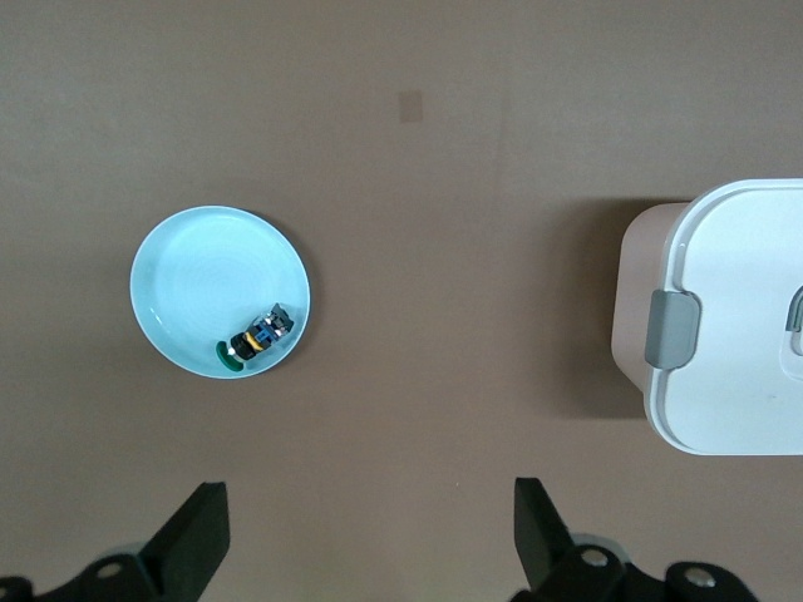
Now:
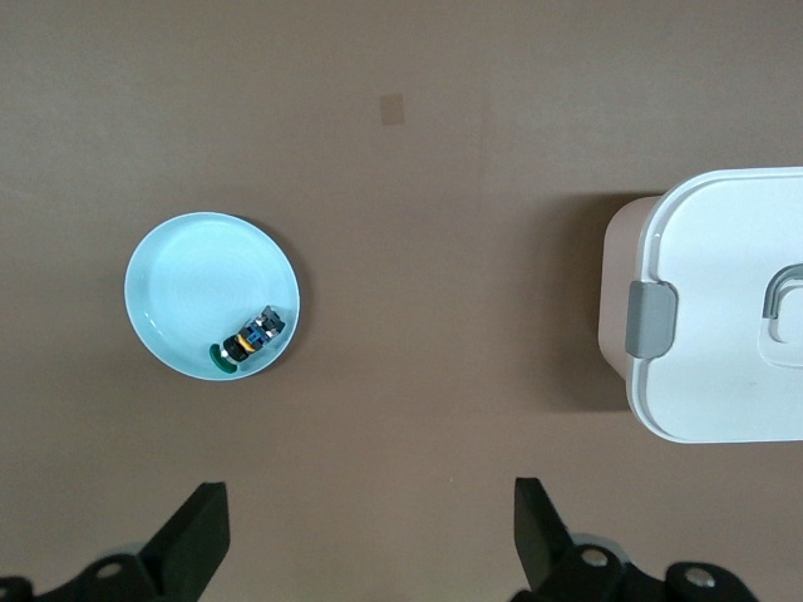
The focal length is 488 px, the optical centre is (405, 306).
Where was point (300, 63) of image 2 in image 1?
[317, 55]
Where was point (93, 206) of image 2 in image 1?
[99, 196]
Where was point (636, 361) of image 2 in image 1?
[656, 371]
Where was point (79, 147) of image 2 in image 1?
[86, 135]
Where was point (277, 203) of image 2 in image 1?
[290, 199]
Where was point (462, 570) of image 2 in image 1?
[464, 574]
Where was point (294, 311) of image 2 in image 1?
[303, 310]
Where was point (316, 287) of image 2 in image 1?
[327, 286]
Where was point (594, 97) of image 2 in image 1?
[616, 100]
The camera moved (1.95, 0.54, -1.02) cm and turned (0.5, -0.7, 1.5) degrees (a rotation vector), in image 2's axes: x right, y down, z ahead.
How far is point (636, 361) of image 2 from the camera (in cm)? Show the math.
In image 1: (656, 371)
Lens distortion: small
Corrected for the turn = (656, 371) rotated by (-0.5, 0.7, -1.5) degrees = (666, 369)
Parallax in x = 666 - 636 = 30 px
Pixels from centre = 666 - 405 = 261 px
Depth = (focal length * move right - pixels from centre * move ahead) / parallax = (488 * 1.95 - 261 * (-1.02)) / 30 = (951.6 - (-266.22)) / 30 = 1217.82 / 30 = 40.6 cm
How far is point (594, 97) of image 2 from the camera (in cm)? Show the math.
In image 1: (616, 100)
Lens distortion: small
Corrected for the turn = (616, 100) rotated by (-0.5, 0.7, -1.5) degrees = (617, 98)
Parallax in x = 617 - 594 = 23 px
Pixels from centre = 617 - 405 = 212 px
Depth = (focal length * move right - pixels from centre * move ahead) / parallax = (488 * 1.95 - 212 * (-1.02)) / 23 = (951.6 - (-216.24)) / 23 = 1167.84 / 23 = 50.8 cm
